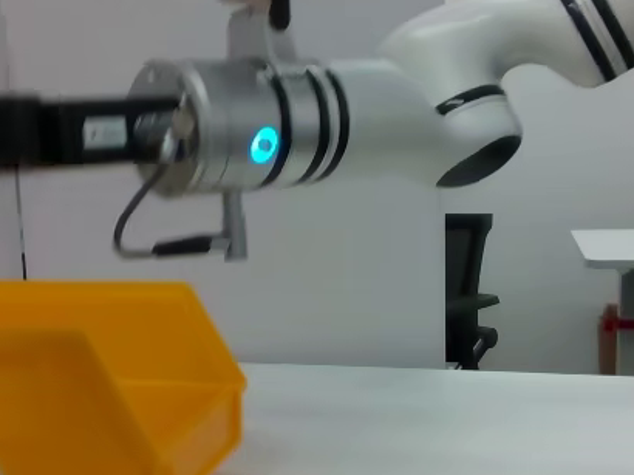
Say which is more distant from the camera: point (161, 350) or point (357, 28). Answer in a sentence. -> Point (357, 28) is the farther one.
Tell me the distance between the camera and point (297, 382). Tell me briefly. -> 30.0 in from the camera.
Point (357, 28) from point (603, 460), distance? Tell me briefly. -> Around 16.3 in, point to point.
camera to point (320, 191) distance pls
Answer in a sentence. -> The camera is 32.8 in from point (320, 191).
